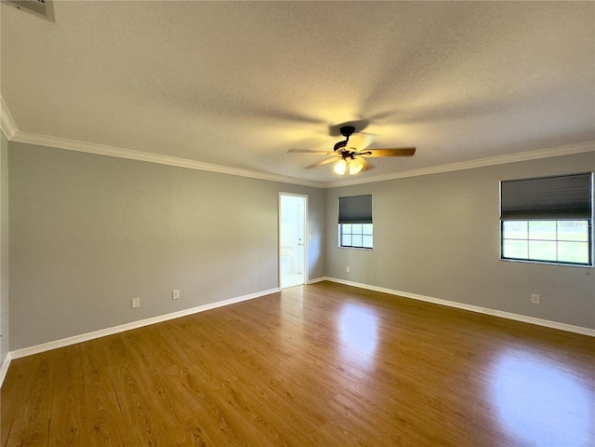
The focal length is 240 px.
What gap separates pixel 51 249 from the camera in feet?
9.29

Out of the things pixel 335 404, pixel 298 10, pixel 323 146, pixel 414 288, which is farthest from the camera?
pixel 414 288

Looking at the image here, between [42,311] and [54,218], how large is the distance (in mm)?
1068

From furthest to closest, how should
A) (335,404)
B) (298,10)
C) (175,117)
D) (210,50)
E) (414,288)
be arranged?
1. (414,288)
2. (175,117)
3. (335,404)
4. (210,50)
5. (298,10)

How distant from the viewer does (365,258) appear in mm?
5348

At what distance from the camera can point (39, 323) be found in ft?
9.02

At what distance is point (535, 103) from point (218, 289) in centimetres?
459

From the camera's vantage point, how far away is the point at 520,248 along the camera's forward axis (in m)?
3.64

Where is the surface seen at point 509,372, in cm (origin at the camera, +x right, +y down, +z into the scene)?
(202, 143, 232)

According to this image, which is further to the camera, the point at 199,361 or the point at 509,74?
the point at 199,361

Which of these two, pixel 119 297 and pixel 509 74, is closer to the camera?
pixel 509 74

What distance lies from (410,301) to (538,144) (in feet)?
9.79

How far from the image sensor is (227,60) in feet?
5.04

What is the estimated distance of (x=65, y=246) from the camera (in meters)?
2.92

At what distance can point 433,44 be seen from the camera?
139 cm

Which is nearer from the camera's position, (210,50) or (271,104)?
(210,50)

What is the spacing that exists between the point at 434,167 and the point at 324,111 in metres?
3.03

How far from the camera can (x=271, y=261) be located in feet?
16.5

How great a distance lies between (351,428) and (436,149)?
331cm

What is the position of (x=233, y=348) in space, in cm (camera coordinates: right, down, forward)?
(-74, 146, 283)

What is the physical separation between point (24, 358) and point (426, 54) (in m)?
4.62

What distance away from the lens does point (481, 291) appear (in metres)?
3.88

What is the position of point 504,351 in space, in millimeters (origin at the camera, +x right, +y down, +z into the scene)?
(2306, 1425, 2705)
